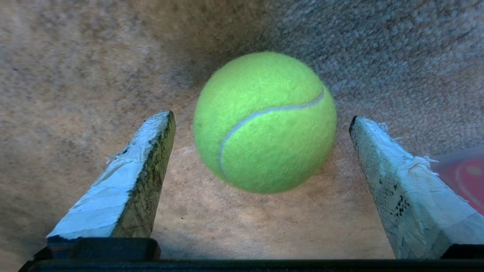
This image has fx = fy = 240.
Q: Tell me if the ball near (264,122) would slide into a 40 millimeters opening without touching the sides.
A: no
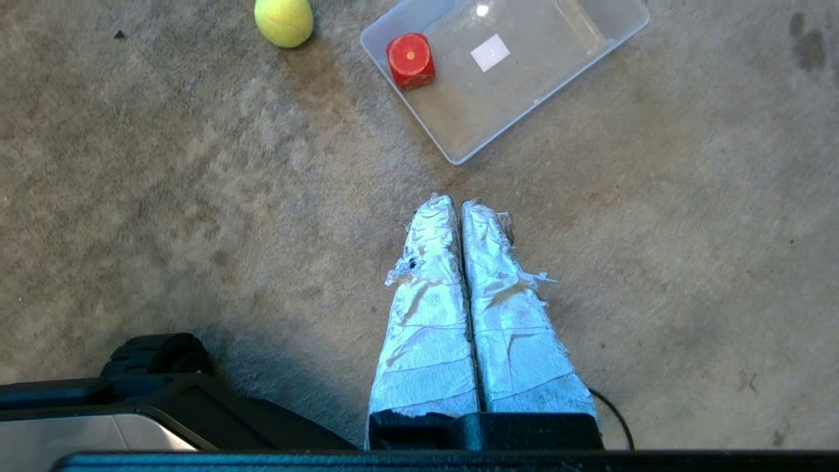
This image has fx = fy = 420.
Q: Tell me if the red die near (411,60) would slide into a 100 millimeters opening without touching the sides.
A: yes
